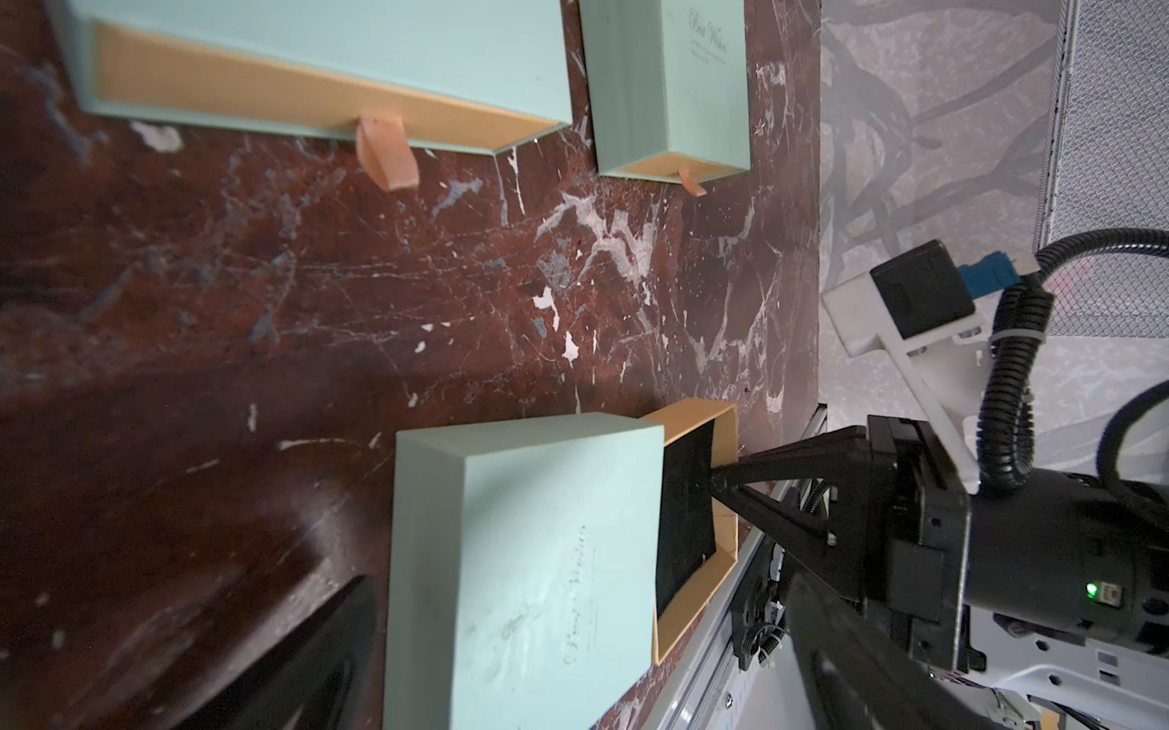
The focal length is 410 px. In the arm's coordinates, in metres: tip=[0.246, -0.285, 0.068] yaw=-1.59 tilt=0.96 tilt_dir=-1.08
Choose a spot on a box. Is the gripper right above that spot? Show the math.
Box: pixel (663, 49)
Going straight down, the gripper lands at: (536, 572)
Error right in the image ~ 0.068 m
Error up in the image ~ 0.155 m
Image right, in the arm's axes = (cos(yaw), sin(yaw)) = (cos(-1.59), sin(-1.59)) = (-0.019, -1.000)
Image up, in the arm's axes = (-sin(yaw), cos(yaw)) = (1.000, -0.019)
Move = error right * image right + error up * image up = 0.068 * (-0.019, -1.000) + 0.155 * (1.000, -0.019) = (0.154, -0.071) m
Goal = tip + move = (0.246, -0.285) + (0.154, -0.071) = (0.400, -0.356) m
Length of the move = sqrt(0.154**2 + (-0.071)**2) = 0.170 m
Lined up (within 0.02 m)? 0.170 >= 0.02, so no
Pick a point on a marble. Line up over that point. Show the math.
Marble: pixel (249, 312)
Going straight down, the gripper lands at: (536, 572)
Error right in the image ~ -0.047 m
Error up in the image ~ 0.062 m
Image right, in the arm's axes = (cos(yaw), sin(yaw)) = (cos(-1.59), sin(-1.59)) = (-0.019, -1.000)
Image up, in the arm's axes = (-sin(yaw), cos(yaw)) = (1.000, -0.019)
Move = error right * image right + error up * image up = -0.047 * (-0.019, -1.000) + 0.062 * (1.000, -0.019) = (0.063, 0.046) m
Goal = tip + move = (0.246, -0.285) + (0.063, 0.046) = (0.309, -0.239) m
Length of the move = sqrt(0.063**2 + 0.046**2) = 0.078 m
Lined up before the move (within 0.02 m)? 0.078 >= 0.02, so no
